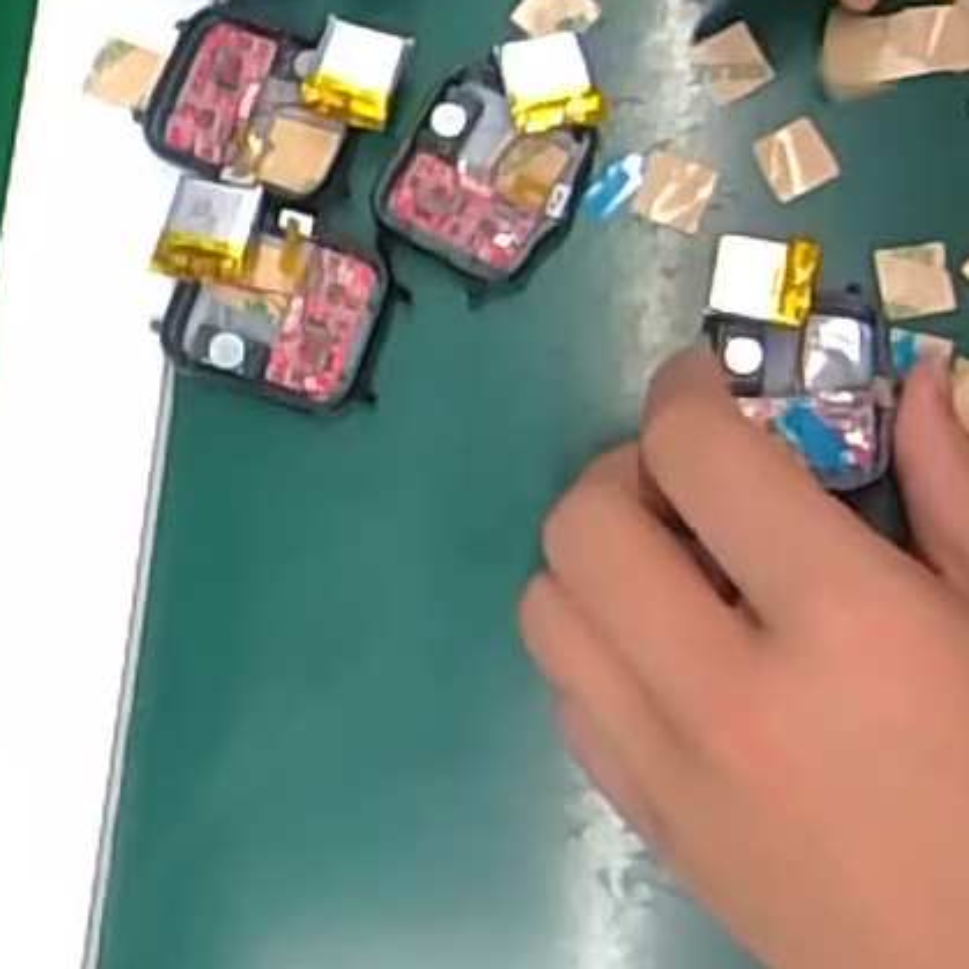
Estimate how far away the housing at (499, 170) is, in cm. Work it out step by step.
Endpoints: (496, 54), (388, 234)
Real size: about 4.5 cm
Size in the image = sqrt((496 - 388)^2 + (234 - 54)^2) = 210 px
Focal length: about 1490 px
Distance = focal length * real size / size in the image = 1490 * 4.5 / 210 = 31.9 cm
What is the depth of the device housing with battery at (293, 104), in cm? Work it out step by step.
Endpoints: (161, 67), (384, 128)
Real size: about 5.0 cm
Size in the image = sqrt((384 - 161)^2 + (128 - 67)^2) = 231 px
Distance = focal length * real size / size in the image = 1490 * 5.0 / 231 = 32.3 cm
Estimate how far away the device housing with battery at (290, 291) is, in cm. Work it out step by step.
Endpoints: (153, 252), (384, 330)
Real size: about 5.1 cm
Size in the image = sqrt((384 - 153)^2 + (330 - 252)^2) = 244 px
Distance = focal length * real size / size in the image = 1490 * 5.1 / 244 = 31.1 cm
